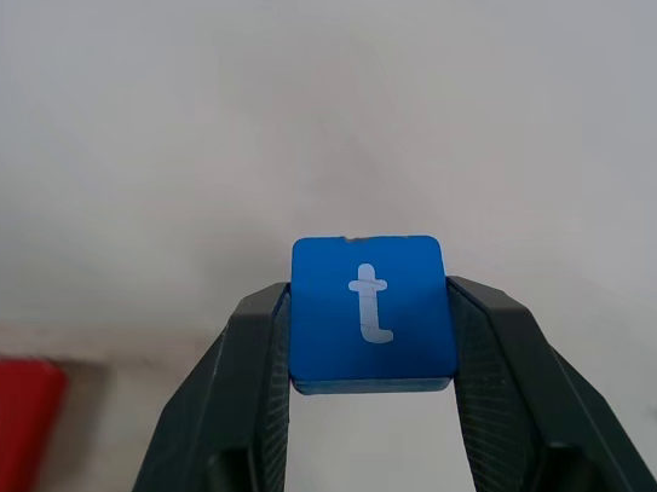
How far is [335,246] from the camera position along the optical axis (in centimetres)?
10.3

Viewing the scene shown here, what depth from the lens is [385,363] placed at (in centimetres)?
8.8

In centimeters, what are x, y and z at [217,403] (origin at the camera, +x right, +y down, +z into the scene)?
(-1.5, 2.1, 6.2)

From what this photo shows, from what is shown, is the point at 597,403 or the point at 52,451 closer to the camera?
the point at 597,403

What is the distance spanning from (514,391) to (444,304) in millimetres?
33

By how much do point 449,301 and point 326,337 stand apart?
26 mm

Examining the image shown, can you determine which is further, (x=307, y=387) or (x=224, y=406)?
(x=307, y=387)

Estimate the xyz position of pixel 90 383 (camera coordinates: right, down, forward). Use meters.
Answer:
(-0.059, 0.034, 0.118)

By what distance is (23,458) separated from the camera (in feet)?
0.34

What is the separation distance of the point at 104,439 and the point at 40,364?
26mm

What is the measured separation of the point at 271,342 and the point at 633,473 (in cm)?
5.0

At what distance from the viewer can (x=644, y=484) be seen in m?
0.06

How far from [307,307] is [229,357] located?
0.03 m

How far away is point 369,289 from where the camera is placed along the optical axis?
0.317 feet

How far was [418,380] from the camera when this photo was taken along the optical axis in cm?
8.7

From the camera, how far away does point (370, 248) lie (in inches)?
4.01

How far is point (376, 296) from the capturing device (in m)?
0.10

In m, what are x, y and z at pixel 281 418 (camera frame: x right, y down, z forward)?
(-0.007, 0.027, 0.074)

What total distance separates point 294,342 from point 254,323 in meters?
0.02

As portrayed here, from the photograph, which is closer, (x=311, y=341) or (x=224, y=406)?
(x=224, y=406)

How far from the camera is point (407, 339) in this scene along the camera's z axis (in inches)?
3.56
